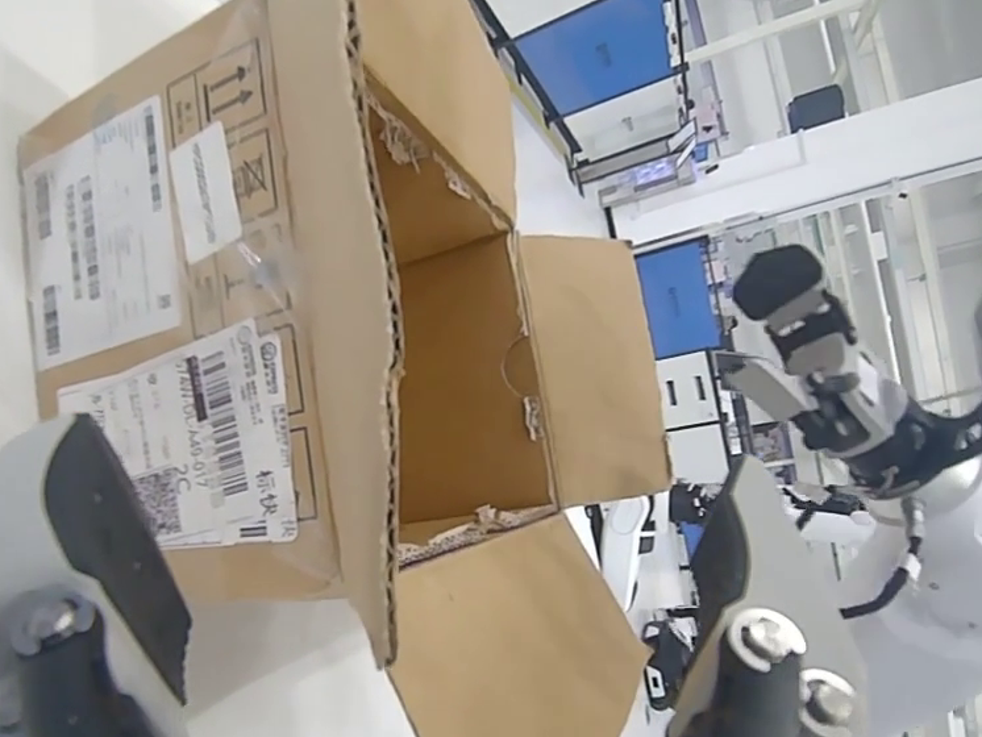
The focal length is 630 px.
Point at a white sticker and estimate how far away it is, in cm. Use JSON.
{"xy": [98, 207], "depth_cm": 27.1}
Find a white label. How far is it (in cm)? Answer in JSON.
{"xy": [198, 424], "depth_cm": 24.3}
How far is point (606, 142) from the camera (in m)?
5.814
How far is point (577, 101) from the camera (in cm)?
492.1
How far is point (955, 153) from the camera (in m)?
5.512
